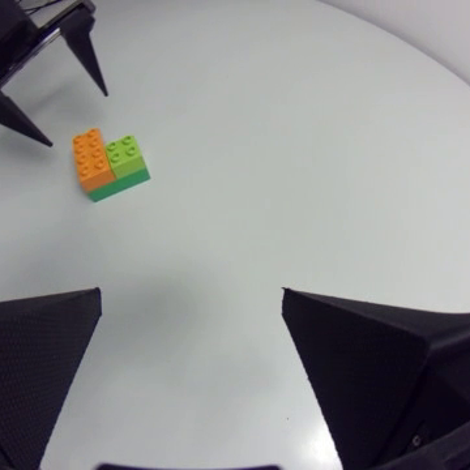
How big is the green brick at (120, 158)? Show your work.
Actual size ≈ 2.9 cm
Edges: (110, 162), (139, 151)
Apparent size = √((139 - 110)² + (162 - 151)²) = 31 px
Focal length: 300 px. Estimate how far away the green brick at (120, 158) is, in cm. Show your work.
Distance from the camera = focal length · actual size / apparent size = 300 · 2.9 / 31 = 28.1 cm
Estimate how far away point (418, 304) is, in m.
0.210
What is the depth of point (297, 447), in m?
0.171
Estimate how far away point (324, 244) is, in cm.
24.8
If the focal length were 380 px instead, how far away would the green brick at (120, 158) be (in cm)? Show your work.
Distance from the camera = focal length · actual size / apparent size = 380 · 2.9 / 31 = 35.5 cm
